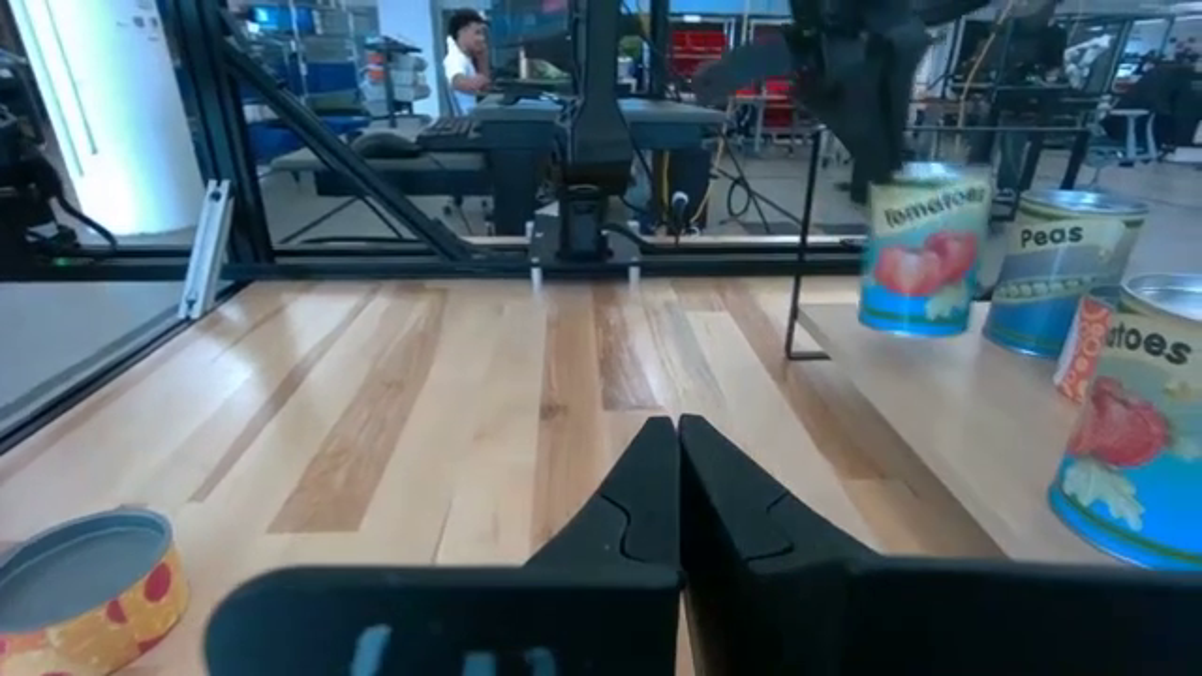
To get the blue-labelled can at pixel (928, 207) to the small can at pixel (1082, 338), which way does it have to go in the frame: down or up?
Down.
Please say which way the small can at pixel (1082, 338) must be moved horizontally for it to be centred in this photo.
Left.
